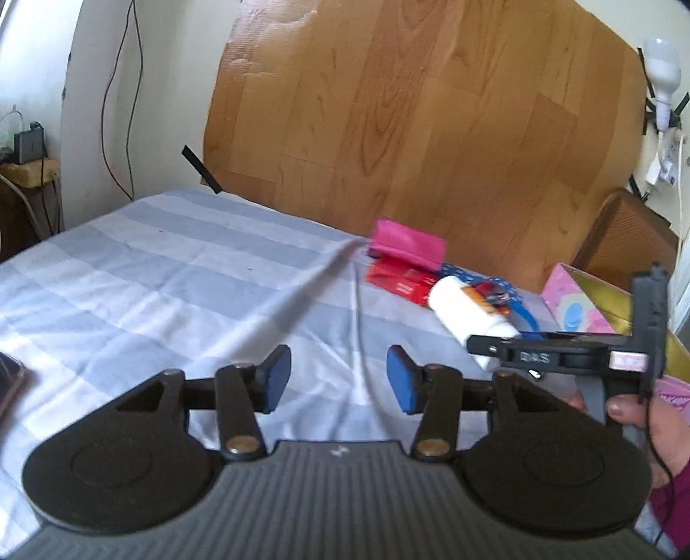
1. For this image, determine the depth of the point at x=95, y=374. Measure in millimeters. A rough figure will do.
174
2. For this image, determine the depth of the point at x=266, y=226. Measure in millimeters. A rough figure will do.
480
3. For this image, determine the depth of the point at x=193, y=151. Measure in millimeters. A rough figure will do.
525
